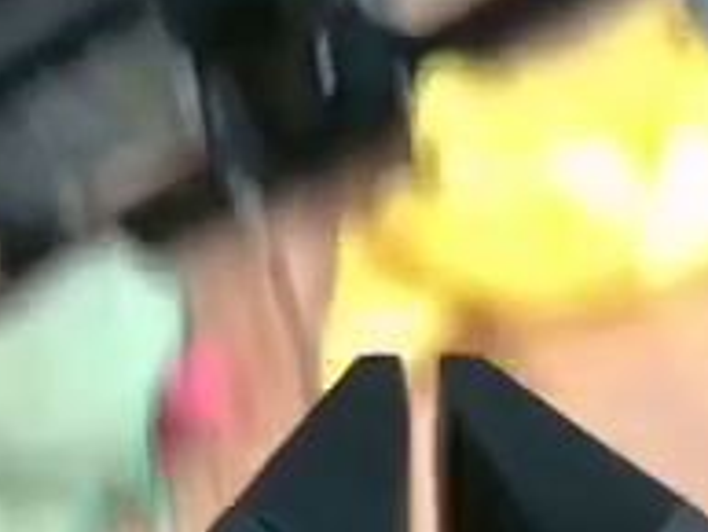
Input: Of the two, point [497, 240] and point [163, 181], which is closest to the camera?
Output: Comparing how far point [497, 240] and point [163, 181] are from the camera, the nearer is point [497, 240].
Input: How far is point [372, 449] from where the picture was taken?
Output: From the lens, point [372, 449] is about 3.3 in away.
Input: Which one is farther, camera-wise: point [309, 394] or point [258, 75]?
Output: Comparing point [309, 394] with point [258, 75], the object at greater depth is point [258, 75].
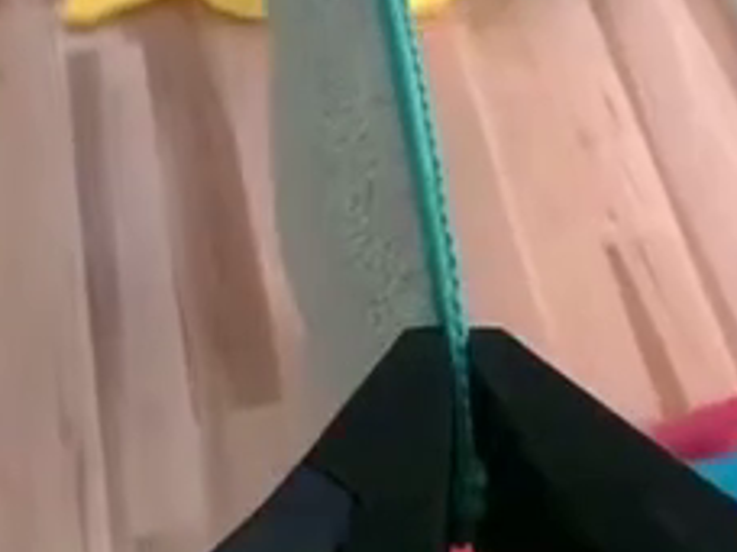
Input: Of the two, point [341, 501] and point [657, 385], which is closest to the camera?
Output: Comparing how far point [341, 501] and point [657, 385] are from the camera, the nearer is point [341, 501].
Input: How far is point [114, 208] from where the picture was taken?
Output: From the lens, point [114, 208] is about 21.8 in away.
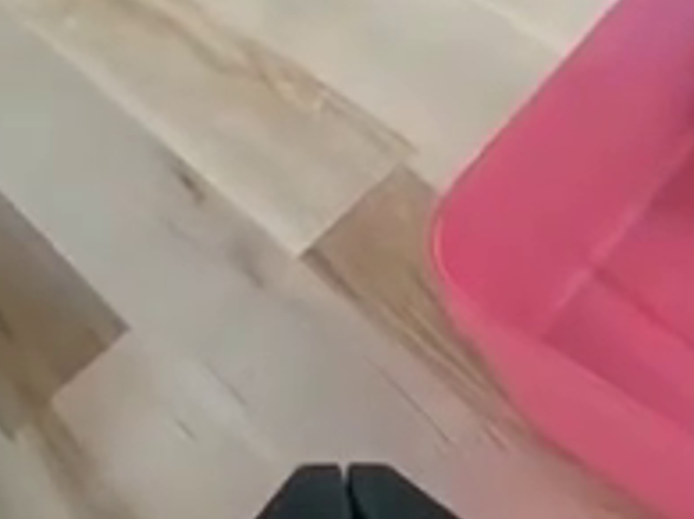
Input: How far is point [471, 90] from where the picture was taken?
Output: From the lens, point [471, 90] is about 12.8 in away.
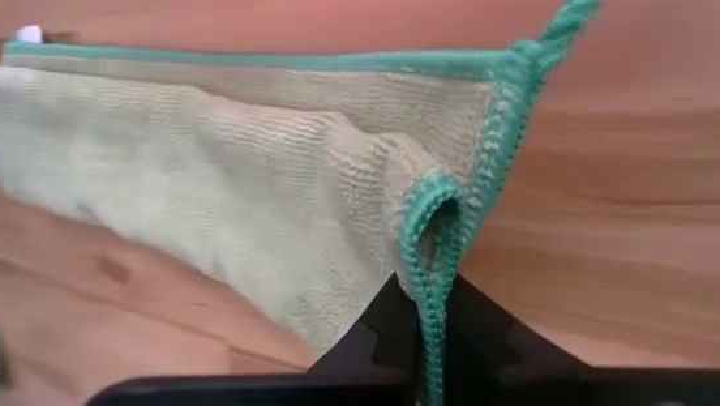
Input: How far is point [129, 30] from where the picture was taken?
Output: From the lens, point [129, 30] is about 9.2 in away.
